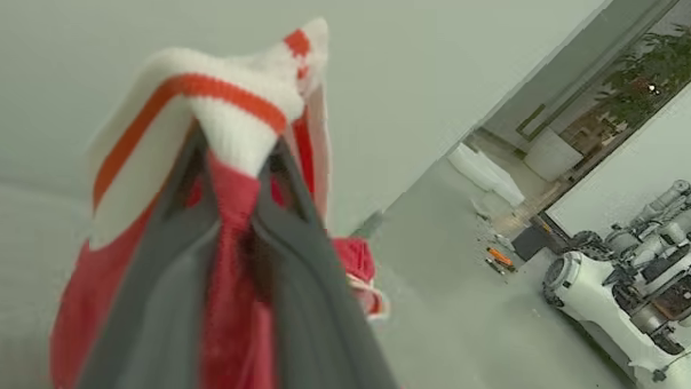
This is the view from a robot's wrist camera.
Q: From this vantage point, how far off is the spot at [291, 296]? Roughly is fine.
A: Roughly 7 centimeters from the viewpoint.
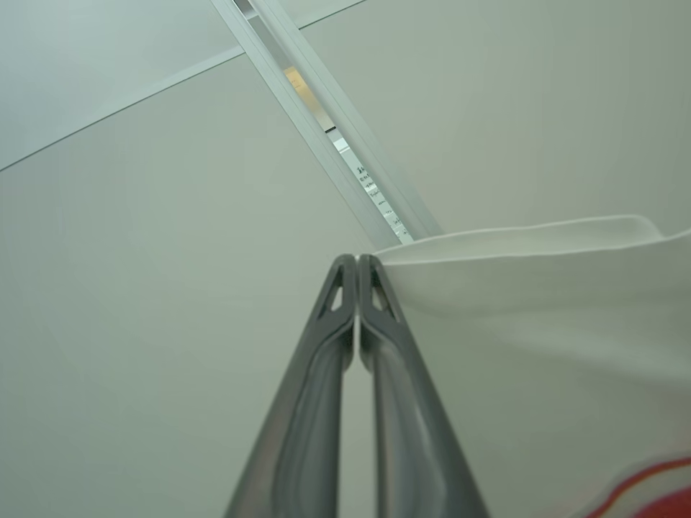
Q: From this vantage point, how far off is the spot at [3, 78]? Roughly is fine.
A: Roughly 48 centimeters from the viewpoint.
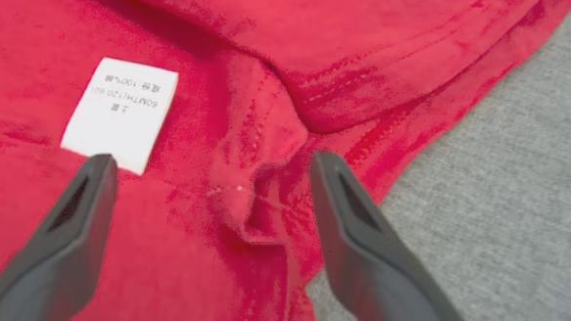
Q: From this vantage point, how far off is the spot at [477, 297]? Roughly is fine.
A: Roughly 13 centimeters from the viewpoint.
